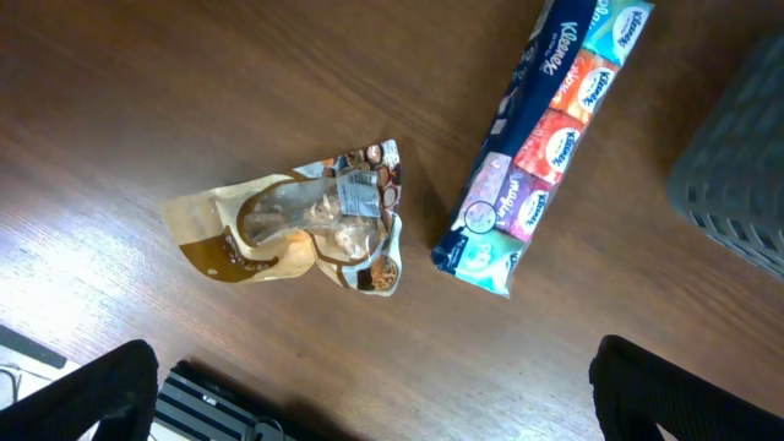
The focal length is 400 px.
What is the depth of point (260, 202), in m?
0.37
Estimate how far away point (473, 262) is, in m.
0.33
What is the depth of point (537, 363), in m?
0.41
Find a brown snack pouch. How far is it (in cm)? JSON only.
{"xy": [278, 222], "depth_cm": 36.1}
